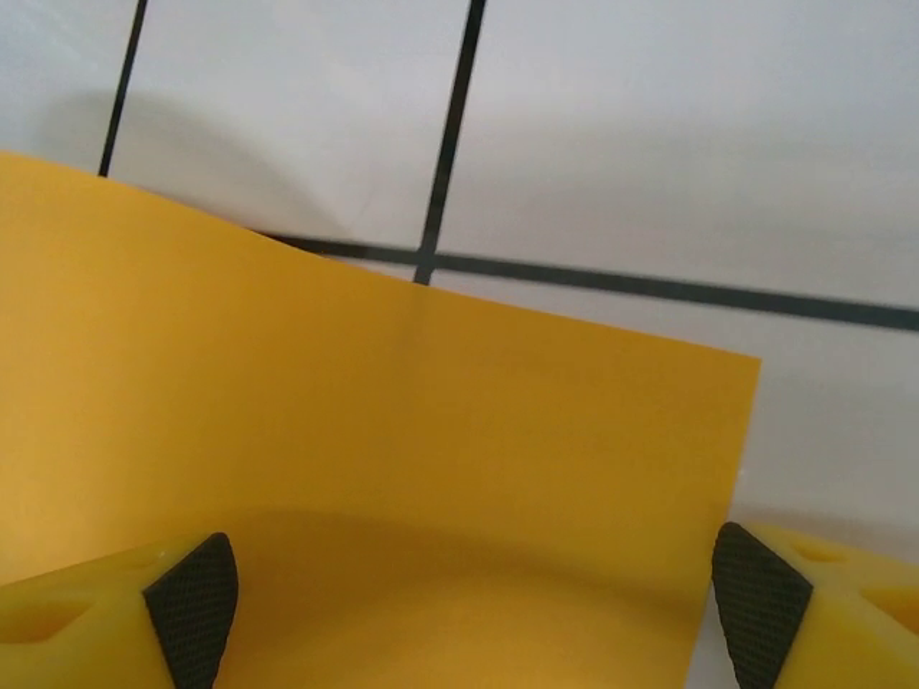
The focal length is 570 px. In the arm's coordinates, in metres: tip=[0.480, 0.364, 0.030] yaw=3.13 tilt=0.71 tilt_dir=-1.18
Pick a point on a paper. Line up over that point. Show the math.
Paper: at (361, 447)
Going straight down, the gripper lands at: (495, 546)
Error right in the picture: about -0.028 m
Error up in the picture: about 0.020 m
Picture right, in the arm's axes = (cos(yaw), sin(yaw)) = (cos(3.13), sin(3.13)) = (-1.000, 0.012)
Picture up, in the arm's axes = (-sin(yaw), cos(yaw)) = (-0.012, -1.000)
Move = error right * picture right + error up * picture up = -0.028 * (-1.000, 0.012) + 0.020 * (-0.012, -1.000) = (0.028, -0.020) m
New position = tip + move = (0.480, 0.364) + (0.028, -0.020) = (0.508, 0.344) m
Length of the move = sqrt(0.028^2 + (-0.020)^2) = 0.034 m
Lined up before the move (within 0.02 m)? 0.034 >= 0.02, so no
